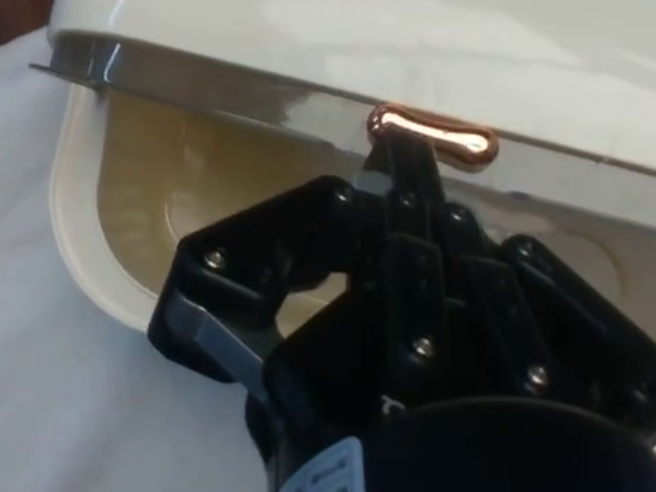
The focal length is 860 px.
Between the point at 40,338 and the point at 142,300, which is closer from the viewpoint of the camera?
the point at 142,300

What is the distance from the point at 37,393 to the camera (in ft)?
1.868

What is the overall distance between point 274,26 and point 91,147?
0.171 meters

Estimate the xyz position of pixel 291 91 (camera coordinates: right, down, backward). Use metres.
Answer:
(-0.012, -0.049, -0.276)

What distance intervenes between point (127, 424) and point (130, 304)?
6.79 inches

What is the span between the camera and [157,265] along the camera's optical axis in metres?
0.451

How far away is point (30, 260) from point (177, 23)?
33.0 cm

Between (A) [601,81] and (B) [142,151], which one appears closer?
(A) [601,81]

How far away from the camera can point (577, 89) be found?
0.266 meters

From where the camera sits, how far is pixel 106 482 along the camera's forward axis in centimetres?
56.5

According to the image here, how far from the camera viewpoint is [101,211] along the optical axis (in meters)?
0.422

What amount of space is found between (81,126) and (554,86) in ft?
0.779

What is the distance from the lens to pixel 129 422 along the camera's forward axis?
0.563 metres

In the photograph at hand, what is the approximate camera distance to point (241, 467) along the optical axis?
0.557m

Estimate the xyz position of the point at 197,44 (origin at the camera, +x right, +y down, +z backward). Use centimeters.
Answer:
(-4.3, -6.6, -28.3)

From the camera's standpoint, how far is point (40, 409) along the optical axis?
0.569m

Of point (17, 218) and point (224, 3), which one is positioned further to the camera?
point (17, 218)
